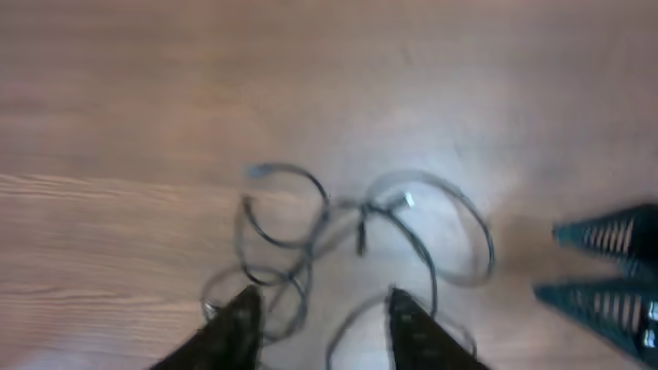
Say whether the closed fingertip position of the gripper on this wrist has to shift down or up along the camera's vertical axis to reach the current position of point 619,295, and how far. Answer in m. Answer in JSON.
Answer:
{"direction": "down", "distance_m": 0.040}

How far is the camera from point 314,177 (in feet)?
1.539

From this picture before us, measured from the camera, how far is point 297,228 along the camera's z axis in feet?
1.518

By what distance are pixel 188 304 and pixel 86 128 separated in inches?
12.43

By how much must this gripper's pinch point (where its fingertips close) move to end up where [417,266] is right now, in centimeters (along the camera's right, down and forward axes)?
(11.7, 7.4, 34.5)

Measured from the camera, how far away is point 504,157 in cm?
44.7

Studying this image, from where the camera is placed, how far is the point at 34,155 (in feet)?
1.699

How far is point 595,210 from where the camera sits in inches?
16.82

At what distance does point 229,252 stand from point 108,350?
0.223 meters

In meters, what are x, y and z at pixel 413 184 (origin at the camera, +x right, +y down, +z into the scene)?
(0.114, -0.001, 0.454)

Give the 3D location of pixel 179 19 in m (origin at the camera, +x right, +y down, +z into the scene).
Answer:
(-0.237, -0.262, 0.522)

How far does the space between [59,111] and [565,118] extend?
2.462 ft

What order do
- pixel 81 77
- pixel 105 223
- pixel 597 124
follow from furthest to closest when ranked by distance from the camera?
pixel 81 77 > pixel 105 223 > pixel 597 124

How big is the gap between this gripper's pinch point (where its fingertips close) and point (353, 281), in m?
0.365

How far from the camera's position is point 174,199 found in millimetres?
486

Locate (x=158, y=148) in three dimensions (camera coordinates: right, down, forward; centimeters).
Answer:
(-25.6, -5.5, 49.8)

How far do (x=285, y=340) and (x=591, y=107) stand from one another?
517 millimetres

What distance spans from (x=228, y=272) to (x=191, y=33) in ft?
1.214

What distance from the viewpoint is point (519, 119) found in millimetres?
451

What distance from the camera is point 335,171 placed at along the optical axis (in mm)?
467

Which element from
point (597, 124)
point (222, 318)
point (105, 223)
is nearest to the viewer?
point (222, 318)

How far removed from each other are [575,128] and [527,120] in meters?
0.061

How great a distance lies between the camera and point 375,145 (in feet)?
1.530

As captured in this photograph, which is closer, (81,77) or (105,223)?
(105,223)

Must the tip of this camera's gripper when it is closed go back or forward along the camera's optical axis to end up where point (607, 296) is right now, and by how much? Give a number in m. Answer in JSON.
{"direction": "forward", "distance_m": 0.129}

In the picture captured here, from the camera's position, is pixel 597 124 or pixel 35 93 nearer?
pixel 597 124

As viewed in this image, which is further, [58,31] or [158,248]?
[58,31]
